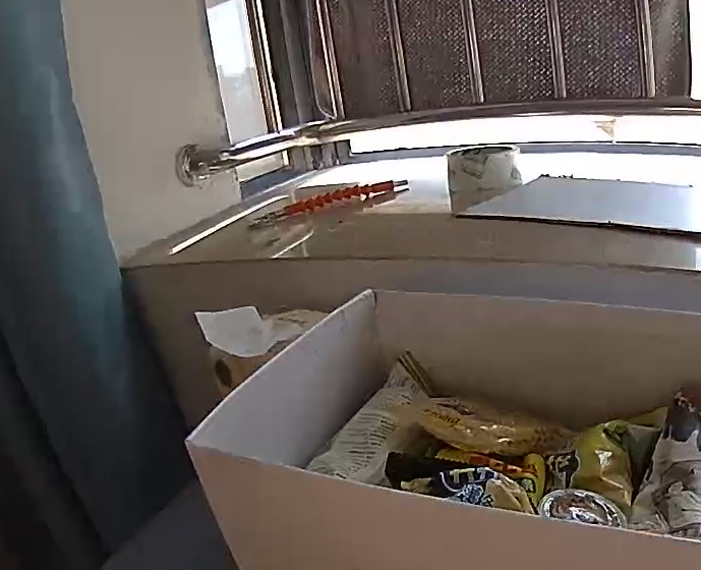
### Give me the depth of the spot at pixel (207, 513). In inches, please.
Approx. 17.3 in

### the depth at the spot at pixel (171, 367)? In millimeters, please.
Approx. 785 mm

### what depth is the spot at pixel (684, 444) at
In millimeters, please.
Approx. 295 mm

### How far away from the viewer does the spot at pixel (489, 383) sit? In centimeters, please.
Approx. 42.9 cm

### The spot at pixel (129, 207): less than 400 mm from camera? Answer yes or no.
No

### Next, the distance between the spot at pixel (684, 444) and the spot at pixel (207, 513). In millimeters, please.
Approx. 335 mm

